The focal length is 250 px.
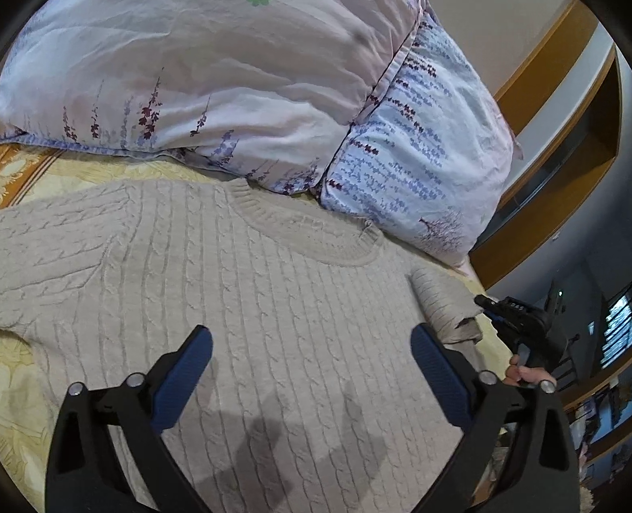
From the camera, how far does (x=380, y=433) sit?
16.4cm

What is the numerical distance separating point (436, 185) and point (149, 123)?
37.5 cm

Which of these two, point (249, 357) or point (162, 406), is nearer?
point (162, 406)

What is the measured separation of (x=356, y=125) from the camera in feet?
1.010

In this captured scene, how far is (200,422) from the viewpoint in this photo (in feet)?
0.354

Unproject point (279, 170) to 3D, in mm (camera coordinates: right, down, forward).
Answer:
(-42, -99, 270)

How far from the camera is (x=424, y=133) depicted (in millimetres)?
298

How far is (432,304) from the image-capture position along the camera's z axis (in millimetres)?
303

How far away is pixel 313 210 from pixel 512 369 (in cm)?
34.7

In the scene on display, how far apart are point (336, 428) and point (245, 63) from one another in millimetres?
323

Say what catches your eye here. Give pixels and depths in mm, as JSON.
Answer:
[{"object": "pillows", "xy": [217, 77], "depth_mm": 177}, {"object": "sweater", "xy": [241, 303], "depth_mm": 179}]

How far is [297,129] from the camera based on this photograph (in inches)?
9.79

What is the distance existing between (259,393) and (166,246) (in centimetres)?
12.3

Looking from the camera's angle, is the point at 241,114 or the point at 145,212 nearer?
the point at 145,212

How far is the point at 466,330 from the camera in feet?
1.042

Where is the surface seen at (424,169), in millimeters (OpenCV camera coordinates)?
(154, -124, 312)

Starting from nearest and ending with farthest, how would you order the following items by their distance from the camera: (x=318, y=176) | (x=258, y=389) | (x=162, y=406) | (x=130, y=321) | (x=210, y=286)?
1. (x=162, y=406)
2. (x=130, y=321)
3. (x=258, y=389)
4. (x=210, y=286)
5. (x=318, y=176)

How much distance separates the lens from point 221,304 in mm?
167
